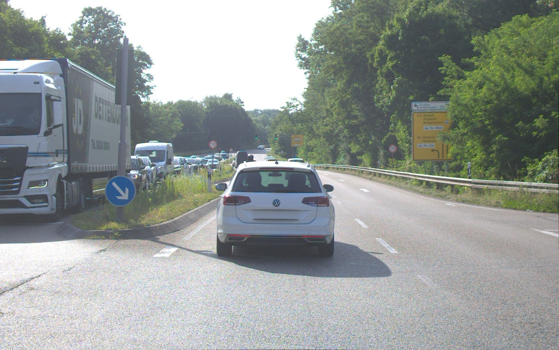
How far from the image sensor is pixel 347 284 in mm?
11932

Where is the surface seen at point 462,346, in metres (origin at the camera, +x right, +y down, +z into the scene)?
(1.51, 1.42, 8.17)

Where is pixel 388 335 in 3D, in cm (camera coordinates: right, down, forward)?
(95, 140, 859)

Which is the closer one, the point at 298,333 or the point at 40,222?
the point at 298,333

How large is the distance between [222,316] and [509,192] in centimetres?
2550

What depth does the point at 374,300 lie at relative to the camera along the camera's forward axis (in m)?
10.7

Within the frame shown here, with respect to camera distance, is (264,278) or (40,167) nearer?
(264,278)

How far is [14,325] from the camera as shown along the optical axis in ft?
29.2

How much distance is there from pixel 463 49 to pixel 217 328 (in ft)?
209

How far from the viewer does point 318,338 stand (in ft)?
27.5

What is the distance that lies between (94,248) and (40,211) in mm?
7152

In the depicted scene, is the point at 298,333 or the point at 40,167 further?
the point at 40,167

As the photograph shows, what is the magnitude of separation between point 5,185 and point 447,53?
51.2 m

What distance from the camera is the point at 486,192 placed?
121 ft

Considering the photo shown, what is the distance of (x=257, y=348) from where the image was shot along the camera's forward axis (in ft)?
26.3

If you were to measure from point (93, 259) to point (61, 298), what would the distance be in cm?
404

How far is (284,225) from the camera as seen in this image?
44.7ft

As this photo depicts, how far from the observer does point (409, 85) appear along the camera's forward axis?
70173 mm

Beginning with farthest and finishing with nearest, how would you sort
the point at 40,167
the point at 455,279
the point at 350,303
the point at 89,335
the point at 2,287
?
the point at 40,167 → the point at 455,279 → the point at 2,287 → the point at 350,303 → the point at 89,335

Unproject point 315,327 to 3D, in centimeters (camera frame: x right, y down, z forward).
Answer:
(34, 138, 889)

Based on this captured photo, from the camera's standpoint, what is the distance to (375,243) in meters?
17.5

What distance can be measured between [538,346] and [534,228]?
13895mm

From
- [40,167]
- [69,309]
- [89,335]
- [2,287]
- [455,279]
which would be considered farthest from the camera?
[40,167]
